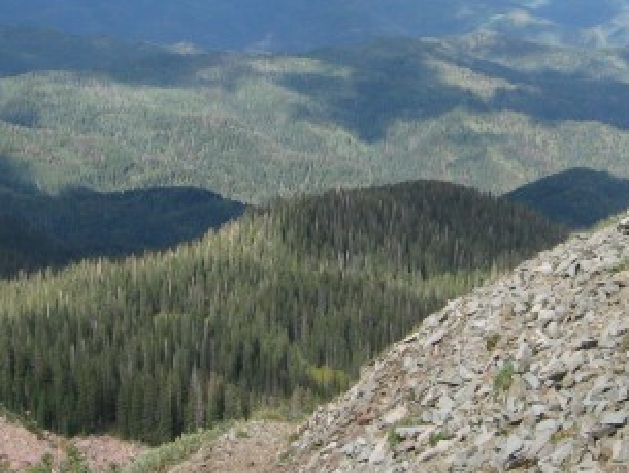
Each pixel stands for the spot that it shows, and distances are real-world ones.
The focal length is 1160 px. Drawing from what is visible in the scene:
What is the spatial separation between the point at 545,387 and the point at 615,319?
240 centimetres

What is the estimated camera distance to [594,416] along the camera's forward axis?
23.8 m

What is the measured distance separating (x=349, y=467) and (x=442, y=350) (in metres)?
5.78

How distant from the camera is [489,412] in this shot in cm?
2702

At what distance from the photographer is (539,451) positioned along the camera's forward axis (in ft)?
78.9

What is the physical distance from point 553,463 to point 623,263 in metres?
8.73

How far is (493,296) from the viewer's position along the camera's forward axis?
35522mm

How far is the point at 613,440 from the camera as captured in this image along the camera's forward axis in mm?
22958

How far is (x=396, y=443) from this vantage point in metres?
28.3

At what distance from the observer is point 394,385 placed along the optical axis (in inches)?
1320

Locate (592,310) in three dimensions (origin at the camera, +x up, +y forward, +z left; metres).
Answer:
(-1.78, 28.59, -6.66)

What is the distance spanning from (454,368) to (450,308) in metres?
6.89

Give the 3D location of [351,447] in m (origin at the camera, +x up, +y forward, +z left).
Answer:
(-5.42, 30.07, -0.92)

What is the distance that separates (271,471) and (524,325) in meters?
8.50

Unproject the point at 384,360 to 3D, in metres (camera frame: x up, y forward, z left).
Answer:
(-3.87, 36.55, -2.15)

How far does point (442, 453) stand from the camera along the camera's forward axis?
87.1ft

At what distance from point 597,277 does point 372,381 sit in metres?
7.81

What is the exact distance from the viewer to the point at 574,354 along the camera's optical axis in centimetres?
2653
